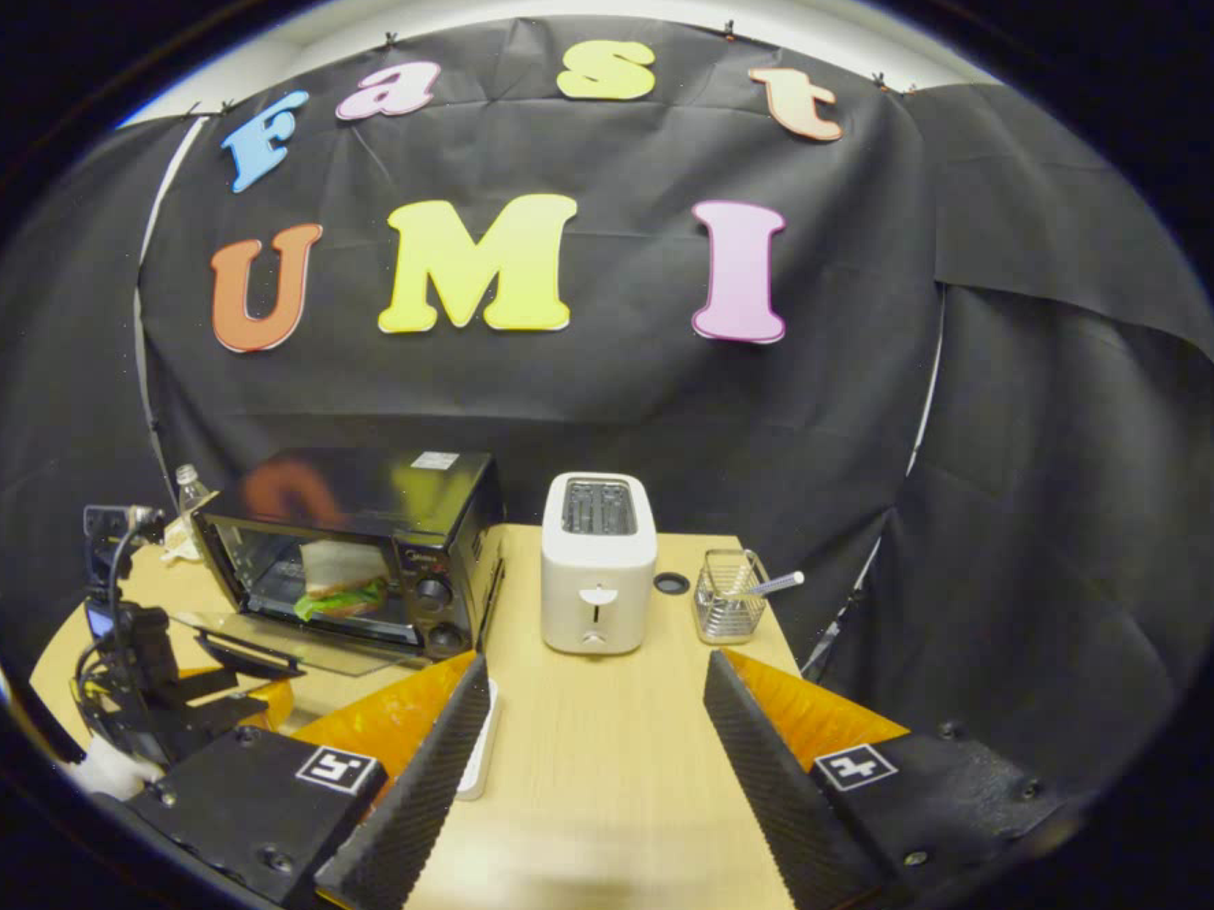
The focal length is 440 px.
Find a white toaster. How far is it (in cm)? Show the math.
Pixel: (596, 557)
Edges: (541, 563), (653, 563)
Span in pixels = 653 - 541 = 112 px
True span ~ 10.5 cm
Depth = focal length * true span / span in pixels = 440 * 10.5 / 112 = 41.2 cm
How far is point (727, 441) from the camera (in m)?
0.736
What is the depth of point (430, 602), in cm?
36.4
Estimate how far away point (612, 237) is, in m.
0.615
